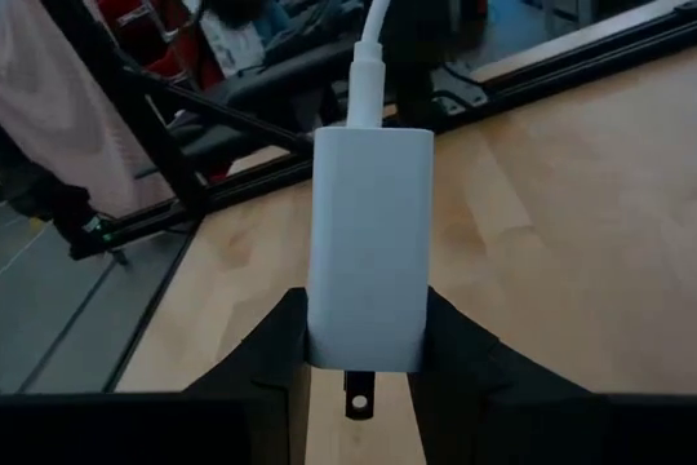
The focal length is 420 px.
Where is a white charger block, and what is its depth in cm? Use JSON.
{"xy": [371, 246], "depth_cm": 8.5}
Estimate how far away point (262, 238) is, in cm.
51.7
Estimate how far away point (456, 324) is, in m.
0.081
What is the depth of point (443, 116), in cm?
54.8
